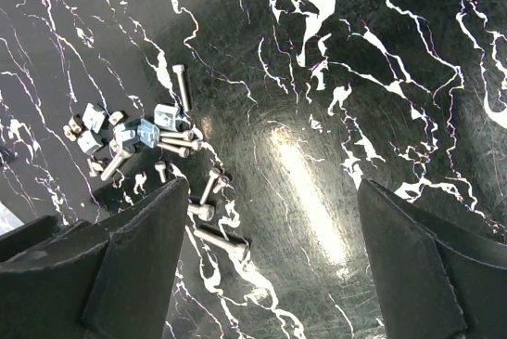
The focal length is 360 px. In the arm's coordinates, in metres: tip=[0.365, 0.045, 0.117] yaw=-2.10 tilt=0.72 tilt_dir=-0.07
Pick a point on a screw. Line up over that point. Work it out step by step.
Screw: at (127, 151)
Going straight down, the gripper lands at: (330, 135)
Offset right in the picture ≈ -0.166 m
Offset up in the picture ≈ -0.023 m
Picture right, in the arm's axes = (cos(yaw), sin(yaw)) = (cos(-2.10), sin(-2.10)) = (-0.505, -0.863)
Picture up, in the arm's axes = (-sin(yaw), cos(yaw)) = (0.863, -0.505)
Move = offset right * picture right + offset up * picture up = -0.166 * (-0.505, -0.863) + (-0.023) * (0.863, -0.505) = (0.064, 0.155) m
New position = tip + move = (0.365, 0.045) + (0.064, 0.155) = (0.429, 0.200) m
Length of the move = sqrt(0.064^2 + 0.155^2) = 0.168 m
Already lined up (within 0.02 m)? 0.168 >= 0.02, so no
